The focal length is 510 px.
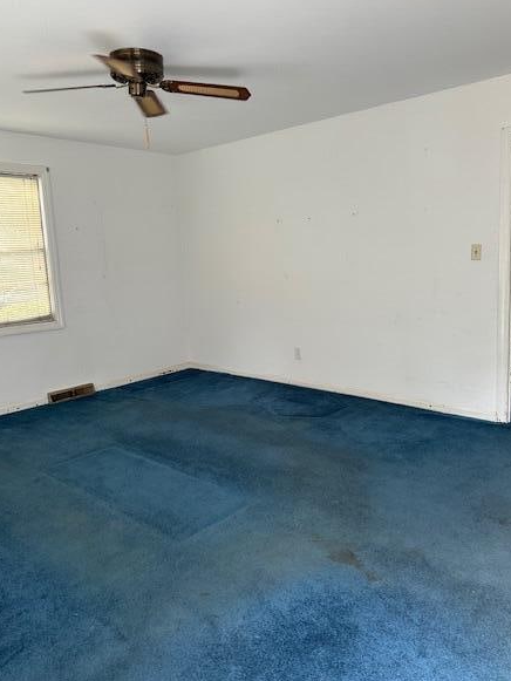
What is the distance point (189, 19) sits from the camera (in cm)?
237

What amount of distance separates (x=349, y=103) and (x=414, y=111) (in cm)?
49

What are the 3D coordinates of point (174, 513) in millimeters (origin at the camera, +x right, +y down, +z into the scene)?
(-435, 925, 2758)

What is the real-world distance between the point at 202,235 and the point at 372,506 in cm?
378

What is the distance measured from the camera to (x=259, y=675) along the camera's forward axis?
5.56 ft

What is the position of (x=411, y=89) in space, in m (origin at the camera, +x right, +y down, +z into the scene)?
(1.12, -1.79, 3.61)

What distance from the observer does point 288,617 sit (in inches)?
76.9

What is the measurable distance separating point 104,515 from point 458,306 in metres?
2.86

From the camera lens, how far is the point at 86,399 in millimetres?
5013

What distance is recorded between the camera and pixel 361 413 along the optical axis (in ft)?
13.8

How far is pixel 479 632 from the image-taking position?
1.84 meters

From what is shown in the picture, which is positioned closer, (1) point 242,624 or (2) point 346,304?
(1) point 242,624

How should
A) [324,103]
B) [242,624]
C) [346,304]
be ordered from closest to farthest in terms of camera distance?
[242,624] < [324,103] < [346,304]

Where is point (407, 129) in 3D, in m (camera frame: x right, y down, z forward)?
(1.17, -1.63, 3.92)

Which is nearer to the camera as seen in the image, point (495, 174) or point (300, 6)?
point (300, 6)

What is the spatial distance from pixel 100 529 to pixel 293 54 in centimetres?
276

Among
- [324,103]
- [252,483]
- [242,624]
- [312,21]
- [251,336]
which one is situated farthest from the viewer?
[251,336]

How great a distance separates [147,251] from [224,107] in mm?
2187

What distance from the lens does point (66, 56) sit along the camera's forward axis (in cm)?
277

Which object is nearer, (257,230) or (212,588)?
(212,588)

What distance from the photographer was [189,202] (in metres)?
5.71

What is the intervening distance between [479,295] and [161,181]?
361 centimetres

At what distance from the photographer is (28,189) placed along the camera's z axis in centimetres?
461
